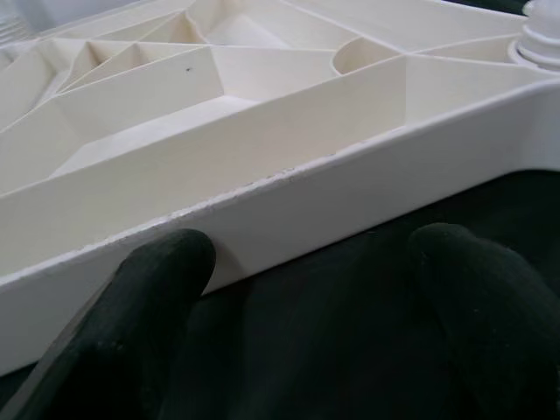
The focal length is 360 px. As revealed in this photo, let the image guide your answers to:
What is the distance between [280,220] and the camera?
10.0 centimetres

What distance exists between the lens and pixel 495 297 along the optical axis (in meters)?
0.065

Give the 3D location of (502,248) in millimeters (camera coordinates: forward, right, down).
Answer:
(72, 45, 9)

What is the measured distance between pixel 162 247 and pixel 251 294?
0.042m

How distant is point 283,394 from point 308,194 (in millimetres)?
50

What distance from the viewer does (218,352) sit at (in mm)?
93

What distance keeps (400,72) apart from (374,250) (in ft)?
0.225

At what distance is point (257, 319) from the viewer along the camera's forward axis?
0.107 m

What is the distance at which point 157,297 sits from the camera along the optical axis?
2.53 inches

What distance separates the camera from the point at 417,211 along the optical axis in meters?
0.118

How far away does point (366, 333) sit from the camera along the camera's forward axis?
0.089m

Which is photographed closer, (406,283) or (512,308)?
(512,308)

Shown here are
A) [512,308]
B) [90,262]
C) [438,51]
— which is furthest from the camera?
[438,51]

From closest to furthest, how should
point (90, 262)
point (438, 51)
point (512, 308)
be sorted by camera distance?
point (512, 308) < point (90, 262) < point (438, 51)

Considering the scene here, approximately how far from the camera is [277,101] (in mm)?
126

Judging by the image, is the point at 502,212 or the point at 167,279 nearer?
the point at 167,279

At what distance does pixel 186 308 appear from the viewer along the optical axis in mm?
73

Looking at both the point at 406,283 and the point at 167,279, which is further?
the point at 406,283

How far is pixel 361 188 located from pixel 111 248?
0.220 ft

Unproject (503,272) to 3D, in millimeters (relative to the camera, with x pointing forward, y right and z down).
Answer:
(66, 41, 12)

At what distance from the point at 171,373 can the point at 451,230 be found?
72mm

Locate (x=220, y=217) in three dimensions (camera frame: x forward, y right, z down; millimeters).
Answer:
(94, -16, 3)
